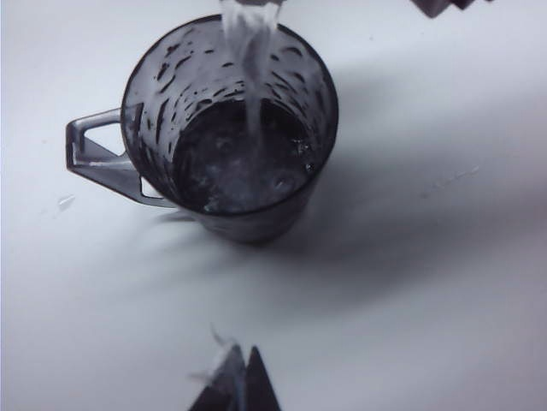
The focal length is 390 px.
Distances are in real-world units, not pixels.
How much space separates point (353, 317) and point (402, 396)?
0.05 metres

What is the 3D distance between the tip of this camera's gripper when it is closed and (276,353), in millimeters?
125

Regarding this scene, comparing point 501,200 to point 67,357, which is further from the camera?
point 501,200

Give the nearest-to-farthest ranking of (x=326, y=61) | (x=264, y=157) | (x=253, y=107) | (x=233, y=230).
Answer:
(x=233, y=230), (x=253, y=107), (x=264, y=157), (x=326, y=61)

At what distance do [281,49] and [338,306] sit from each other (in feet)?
0.45

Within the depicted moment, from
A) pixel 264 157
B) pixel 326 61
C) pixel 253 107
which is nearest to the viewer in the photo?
pixel 253 107

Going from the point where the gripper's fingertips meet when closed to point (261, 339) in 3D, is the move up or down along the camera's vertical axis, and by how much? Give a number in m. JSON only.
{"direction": "down", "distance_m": 0.035}

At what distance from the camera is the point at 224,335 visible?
21.4 cm

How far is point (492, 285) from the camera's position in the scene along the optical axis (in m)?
0.22

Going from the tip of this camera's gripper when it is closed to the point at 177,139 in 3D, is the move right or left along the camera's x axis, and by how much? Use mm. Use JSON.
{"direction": "left", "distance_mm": 42}

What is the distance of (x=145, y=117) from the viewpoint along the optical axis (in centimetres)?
15.3

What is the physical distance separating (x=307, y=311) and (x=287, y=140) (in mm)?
98

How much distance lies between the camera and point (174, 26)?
0.25m

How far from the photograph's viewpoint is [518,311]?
220mm

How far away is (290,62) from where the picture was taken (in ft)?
0.51

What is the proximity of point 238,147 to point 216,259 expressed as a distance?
6.6cm

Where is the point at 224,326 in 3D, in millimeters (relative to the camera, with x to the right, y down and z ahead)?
(-31, 66, 214)

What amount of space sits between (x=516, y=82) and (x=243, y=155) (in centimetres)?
18.0

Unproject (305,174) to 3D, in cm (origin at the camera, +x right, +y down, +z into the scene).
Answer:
(1.4, -1.9, 22.6)

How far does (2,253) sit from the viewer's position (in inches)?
8.64

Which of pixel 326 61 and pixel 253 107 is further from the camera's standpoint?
pixel 326 61

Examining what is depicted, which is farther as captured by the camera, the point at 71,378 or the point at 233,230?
the point at 71,378

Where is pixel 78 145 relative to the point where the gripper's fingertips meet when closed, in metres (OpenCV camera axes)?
(-0.068, -0.061, 0.054)

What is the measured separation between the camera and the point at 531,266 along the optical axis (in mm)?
225

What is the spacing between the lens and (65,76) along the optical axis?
0.24 metres

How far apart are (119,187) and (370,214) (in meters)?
0.14

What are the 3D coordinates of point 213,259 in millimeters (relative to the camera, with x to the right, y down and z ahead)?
(-39, 30, 222)
